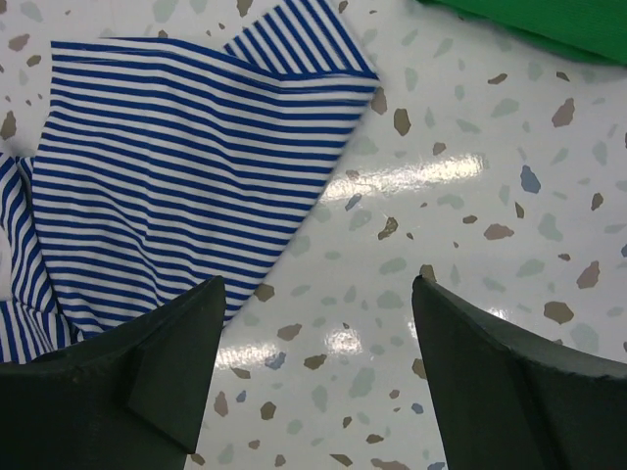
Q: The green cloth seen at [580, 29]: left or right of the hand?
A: That's right.
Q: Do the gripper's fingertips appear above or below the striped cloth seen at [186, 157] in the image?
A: The gripper's fingertips appear below the striped cloth seen at [186, 157] in the image.
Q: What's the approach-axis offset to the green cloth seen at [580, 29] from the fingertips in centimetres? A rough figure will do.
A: Around 18 cm forward.
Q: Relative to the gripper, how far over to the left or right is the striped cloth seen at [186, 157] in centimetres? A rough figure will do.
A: About 10 cm to the left.
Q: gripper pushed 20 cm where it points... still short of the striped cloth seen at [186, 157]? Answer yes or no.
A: No
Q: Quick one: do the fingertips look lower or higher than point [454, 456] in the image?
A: In the image, the fingertips appear higher than point [454, 456].
